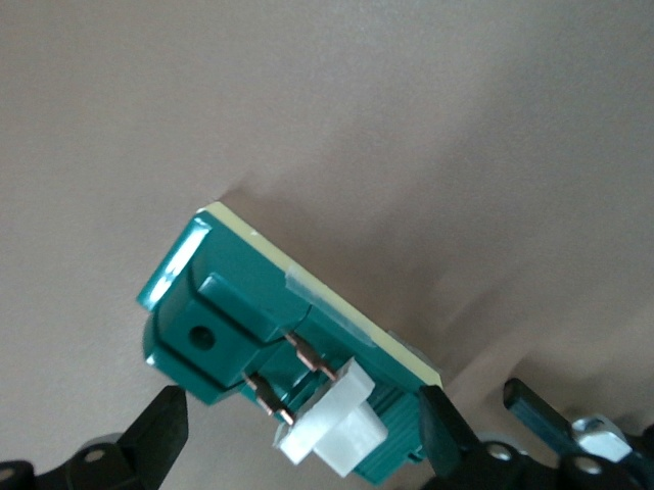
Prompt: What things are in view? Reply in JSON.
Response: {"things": ["green box-like object with a pale yellow edge", "white block-shaped piece", "two metal prongs", "black gripper fingers", "plain greyish-beige surface"]}

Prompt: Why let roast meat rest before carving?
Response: Resting helps the meat keep more of its juices when it is cut.

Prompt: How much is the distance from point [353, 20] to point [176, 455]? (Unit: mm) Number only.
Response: 166

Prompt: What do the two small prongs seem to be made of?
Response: Shiny, copper-toned metal

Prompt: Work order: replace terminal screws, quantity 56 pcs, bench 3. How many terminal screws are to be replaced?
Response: The work order calls for 56 terminal screws.

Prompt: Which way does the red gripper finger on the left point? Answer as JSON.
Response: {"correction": "the gripper finger on the left is black, not red", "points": "up and to the right"}

